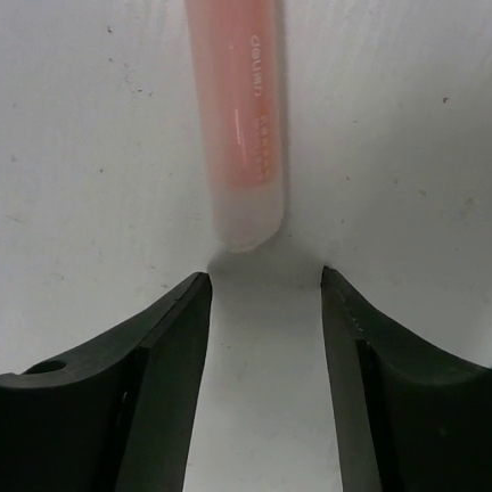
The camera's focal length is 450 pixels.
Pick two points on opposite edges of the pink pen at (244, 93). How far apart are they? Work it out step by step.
Physical size ≈ 1.9 cm
Edge pixels: (199, 99), (276, 89)
Size in pixels = sqrt((276 - 199)^2 + (99 - 89)^2) = 78 px
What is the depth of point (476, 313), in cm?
15.0
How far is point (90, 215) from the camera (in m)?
0.148
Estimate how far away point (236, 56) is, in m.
0.099
